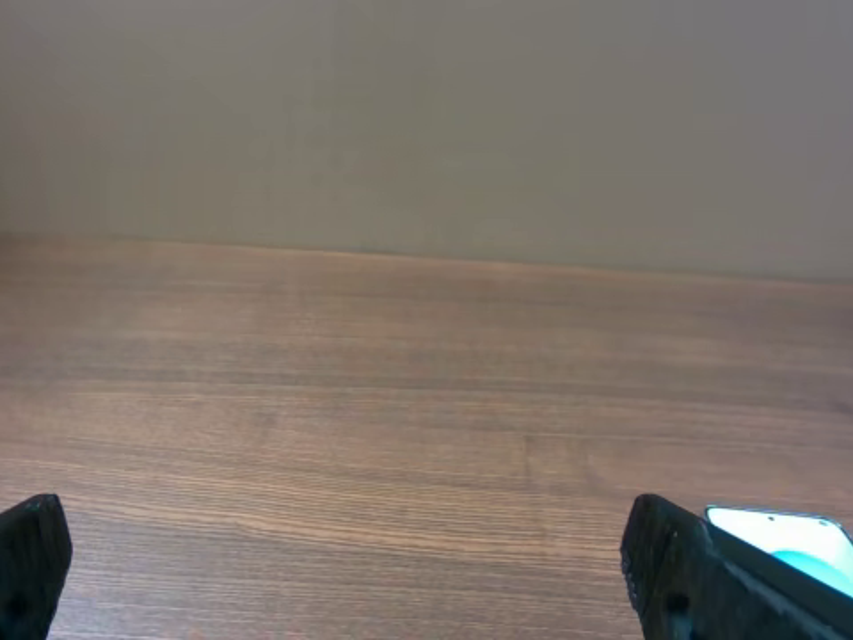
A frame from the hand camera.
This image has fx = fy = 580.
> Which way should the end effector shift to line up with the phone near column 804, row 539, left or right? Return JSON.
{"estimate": "right"}
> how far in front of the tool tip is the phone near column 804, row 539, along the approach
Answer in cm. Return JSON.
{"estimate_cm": 14.9}
